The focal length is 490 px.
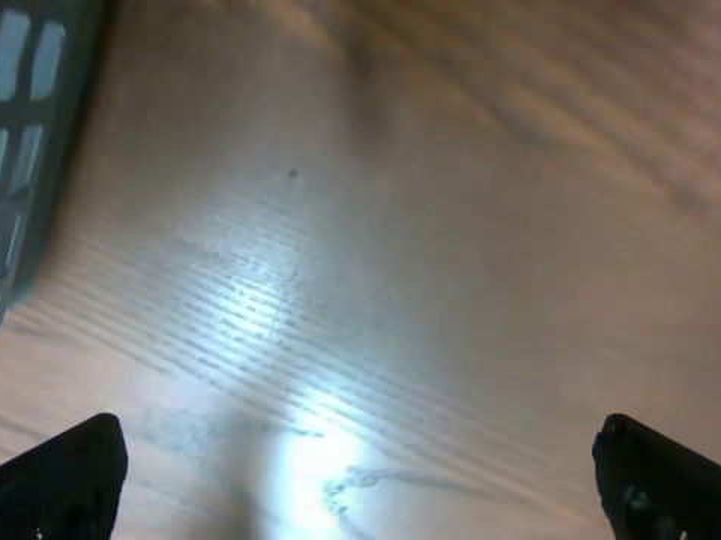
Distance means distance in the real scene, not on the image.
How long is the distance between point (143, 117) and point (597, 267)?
0.228 m

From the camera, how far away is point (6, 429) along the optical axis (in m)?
0.272

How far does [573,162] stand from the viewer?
226 mm

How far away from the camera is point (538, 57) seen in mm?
213

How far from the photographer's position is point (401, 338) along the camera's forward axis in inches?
9.96

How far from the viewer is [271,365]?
0.848 feet

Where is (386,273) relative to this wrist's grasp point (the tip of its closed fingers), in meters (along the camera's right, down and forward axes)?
(0.015, -0.032, 0.148)

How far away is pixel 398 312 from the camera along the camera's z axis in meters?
0.249

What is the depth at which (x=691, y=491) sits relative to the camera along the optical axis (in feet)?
0.223

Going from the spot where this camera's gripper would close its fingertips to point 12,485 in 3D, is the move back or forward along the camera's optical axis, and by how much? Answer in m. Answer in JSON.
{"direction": "back", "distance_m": 0.028}

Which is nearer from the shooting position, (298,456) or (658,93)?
(658,93)

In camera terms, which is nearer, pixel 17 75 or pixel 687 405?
pixel 17 75

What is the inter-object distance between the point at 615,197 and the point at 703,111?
0.052 meters

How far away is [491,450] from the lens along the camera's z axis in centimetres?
27.2

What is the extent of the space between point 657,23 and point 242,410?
272 mm

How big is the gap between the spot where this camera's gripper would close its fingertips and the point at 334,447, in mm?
190

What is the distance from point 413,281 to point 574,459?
0.463ft

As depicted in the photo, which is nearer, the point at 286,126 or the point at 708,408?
the point at 286,126

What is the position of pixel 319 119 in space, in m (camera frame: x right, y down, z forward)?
(-0.019, -0.069, 0.222)

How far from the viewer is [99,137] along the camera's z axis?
0.738ft

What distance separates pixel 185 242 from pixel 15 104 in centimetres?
9.6

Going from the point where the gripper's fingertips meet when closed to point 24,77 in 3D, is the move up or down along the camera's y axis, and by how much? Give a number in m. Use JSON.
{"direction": "up", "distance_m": 0.097}

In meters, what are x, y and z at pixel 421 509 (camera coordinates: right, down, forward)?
(0.036, 0.141, 0.285)

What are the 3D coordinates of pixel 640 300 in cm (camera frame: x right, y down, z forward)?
(14.1, 1.6, 24.5)

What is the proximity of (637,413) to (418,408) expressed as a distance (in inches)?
4.70

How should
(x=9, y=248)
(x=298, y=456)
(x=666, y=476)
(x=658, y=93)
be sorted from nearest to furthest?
(x=666, y=476)
(x=9, y=248)
(x=658, y=93)
(x=298, y=456)

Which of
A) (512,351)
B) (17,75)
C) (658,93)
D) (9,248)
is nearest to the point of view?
(17,75)
